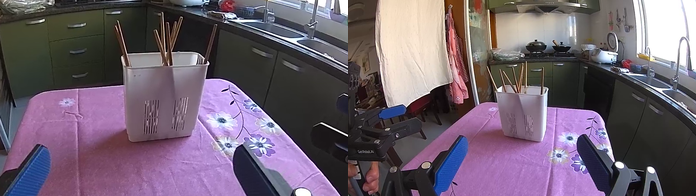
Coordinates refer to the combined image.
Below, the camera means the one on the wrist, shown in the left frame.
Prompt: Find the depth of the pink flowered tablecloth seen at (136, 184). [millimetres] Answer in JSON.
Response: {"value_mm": 327}

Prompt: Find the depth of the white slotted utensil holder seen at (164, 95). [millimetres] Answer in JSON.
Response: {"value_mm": 374}

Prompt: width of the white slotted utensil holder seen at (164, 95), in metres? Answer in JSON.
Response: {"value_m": 0.136}

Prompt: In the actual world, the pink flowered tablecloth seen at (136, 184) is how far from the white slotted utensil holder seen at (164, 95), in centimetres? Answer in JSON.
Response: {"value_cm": 15.3}

